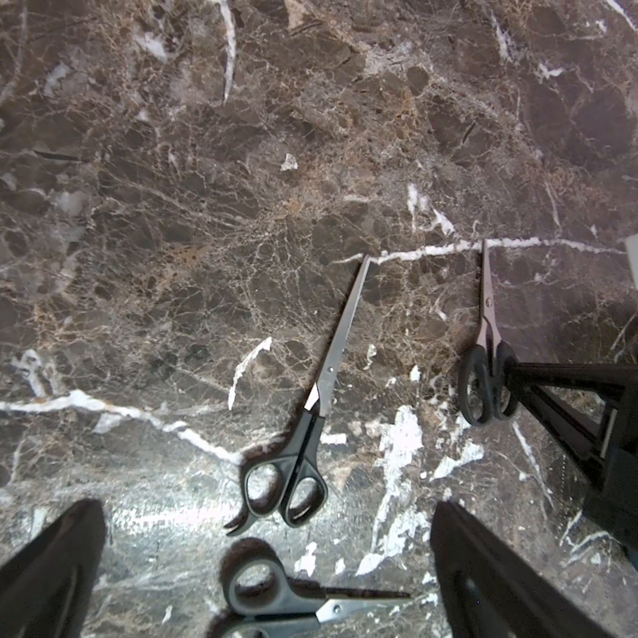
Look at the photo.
**If the gripper were to line up with the top black-handled scissors near column 481, row 373, would it shift left or right?**
right

**I need to line up with the all-black scissors near column 279, row 612. How far sideways in cm?**
0.7 right

**Find how much the all-black scissors near column 279, row 612 is above or below the end effector axis, per the wrist camera. Report lengths in cm.**
13.9 down

